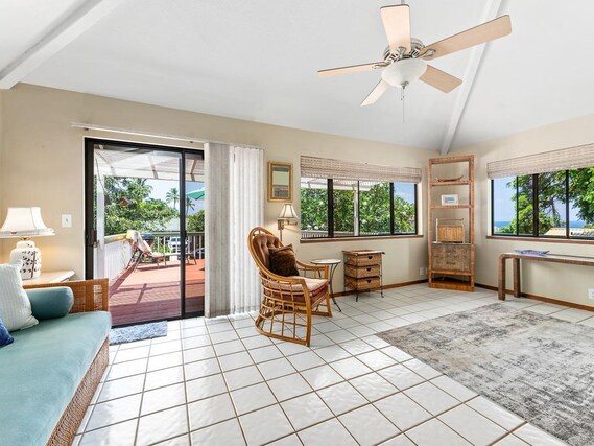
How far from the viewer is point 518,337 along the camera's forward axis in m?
2.67

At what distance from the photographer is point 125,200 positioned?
14.7ft

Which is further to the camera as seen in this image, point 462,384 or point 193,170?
point 193,170

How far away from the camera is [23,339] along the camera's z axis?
5.30ft

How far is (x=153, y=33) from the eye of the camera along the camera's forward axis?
241cm

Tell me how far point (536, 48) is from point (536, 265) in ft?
9.23

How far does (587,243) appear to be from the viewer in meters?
3.46

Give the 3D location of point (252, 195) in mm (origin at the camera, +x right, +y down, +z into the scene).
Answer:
(-569, -345, 3545)

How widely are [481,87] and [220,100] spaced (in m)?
3.31

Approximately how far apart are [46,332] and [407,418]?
87.5 inches

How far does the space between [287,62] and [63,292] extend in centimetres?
282

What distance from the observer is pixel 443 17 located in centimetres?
263

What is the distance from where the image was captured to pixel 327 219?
170 inches

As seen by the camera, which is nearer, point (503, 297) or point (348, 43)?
point (348, 43)

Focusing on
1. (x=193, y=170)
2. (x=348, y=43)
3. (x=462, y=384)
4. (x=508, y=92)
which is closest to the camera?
(x=462, y=384)

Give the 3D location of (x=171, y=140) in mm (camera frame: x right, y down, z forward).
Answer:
(-1428, -942, 3204)

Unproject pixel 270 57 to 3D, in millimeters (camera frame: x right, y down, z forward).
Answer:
(-263, -1670, 2825)

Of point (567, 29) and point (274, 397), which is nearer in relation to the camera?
point (274, 397)

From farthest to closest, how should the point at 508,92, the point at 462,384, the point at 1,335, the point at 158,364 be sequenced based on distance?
the point at 508,92
the point at 158,364
the point at 462,384
the point at 1,335

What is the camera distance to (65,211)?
9.09 ft

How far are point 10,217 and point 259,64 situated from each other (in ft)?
8.35

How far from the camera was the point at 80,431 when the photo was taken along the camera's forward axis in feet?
5.15

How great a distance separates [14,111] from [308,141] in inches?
122
